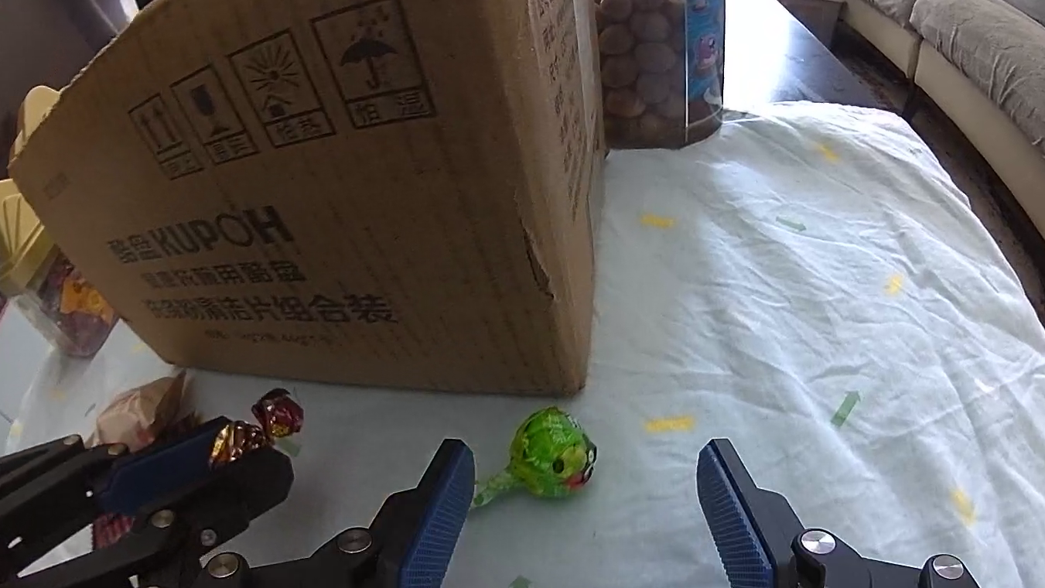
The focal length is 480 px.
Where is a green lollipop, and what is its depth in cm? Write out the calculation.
Pixel: (550, 448)
Edges: (509, 454), (572, 494)
Span in pixels = √((572 - 509)² + (494 - 454)²) = 75 px
Real span ≈ 2.1 cm
Depth = focal length · real span / span in pixels = 480 · 2.1 / 75 = 13.4 cm
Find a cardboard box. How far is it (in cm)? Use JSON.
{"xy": [336, 158], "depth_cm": 8.0}
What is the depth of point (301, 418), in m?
0.123
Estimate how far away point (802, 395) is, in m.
0.149
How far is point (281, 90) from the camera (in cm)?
6.7
